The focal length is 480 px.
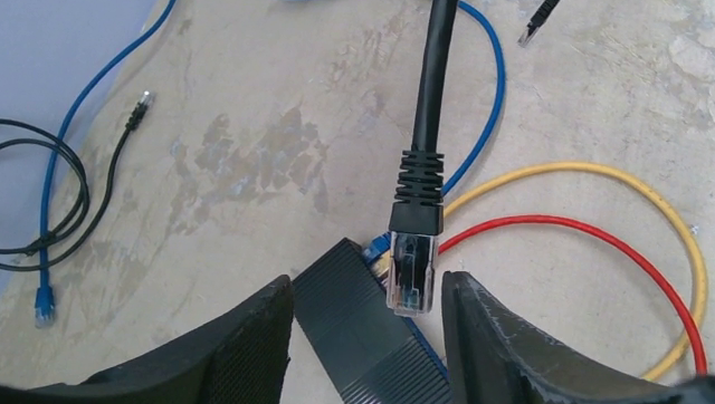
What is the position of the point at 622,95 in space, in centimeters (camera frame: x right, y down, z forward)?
(19.7, -7.9, 33.8)

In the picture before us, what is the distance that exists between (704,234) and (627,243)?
4.6 centimetres

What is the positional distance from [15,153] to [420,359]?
47.4 centimetres

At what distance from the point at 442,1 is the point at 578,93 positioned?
27.3cm

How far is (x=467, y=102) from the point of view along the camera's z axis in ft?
1.275

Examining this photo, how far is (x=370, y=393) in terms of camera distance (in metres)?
0.313

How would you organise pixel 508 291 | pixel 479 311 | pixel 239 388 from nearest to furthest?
pixel 239 388
pixel 479 311
pixel 508 291

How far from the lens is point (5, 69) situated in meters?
0.504

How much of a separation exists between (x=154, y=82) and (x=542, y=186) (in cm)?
43.7

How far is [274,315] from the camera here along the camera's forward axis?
10.9 centimetres

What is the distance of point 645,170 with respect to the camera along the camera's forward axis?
1.032 ft

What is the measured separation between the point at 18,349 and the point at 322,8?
450mm

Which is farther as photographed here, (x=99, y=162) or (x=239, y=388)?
(x=99, y=162)

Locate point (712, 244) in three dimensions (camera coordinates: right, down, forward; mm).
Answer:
(225, 27, 283)

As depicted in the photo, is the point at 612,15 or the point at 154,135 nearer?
the point at 612,15

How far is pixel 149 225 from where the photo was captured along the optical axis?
0.482 meters

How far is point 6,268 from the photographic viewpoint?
1.597ft

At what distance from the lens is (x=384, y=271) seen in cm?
35.0

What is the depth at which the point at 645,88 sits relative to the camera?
0.333 m

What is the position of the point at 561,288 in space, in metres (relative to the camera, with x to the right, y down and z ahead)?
(0.138, 0.058, 0.311)

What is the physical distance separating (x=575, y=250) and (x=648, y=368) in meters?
0.084

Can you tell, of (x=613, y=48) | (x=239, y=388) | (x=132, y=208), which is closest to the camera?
(x=239, y=388)

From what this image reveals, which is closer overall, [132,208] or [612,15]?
[612,15]
